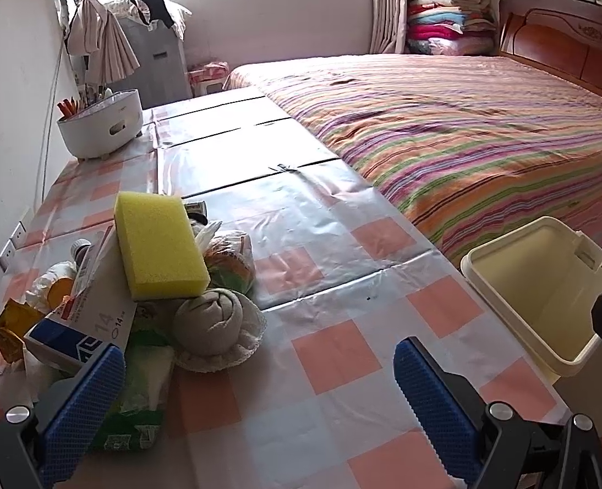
Query: Order the yellow sponge @ 160,250 and the bin @ 546,291 by distance to the camera: which is closest?
Result: That would be the yellow sponge.
Query: At what distance from the camera does the spot at 447,358 appear?
Result: Its depth is about 24.4 cm.
Query: Give the 3D distance separating the bin @ 546,291 and the spot at 240,80.
Result: Somewhere around 135.4 cm.
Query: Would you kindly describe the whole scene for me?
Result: A long table stretches away from the camera, with a pile of assorted items on its left side and a white container further back. Beside it are a bed and an empty cream-coloured bin. Two gripper fingers with blue pads reach in from the bottom of the picture.
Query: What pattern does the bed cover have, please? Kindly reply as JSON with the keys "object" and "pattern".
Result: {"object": "bed cover", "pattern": "multicoloured stripes"}
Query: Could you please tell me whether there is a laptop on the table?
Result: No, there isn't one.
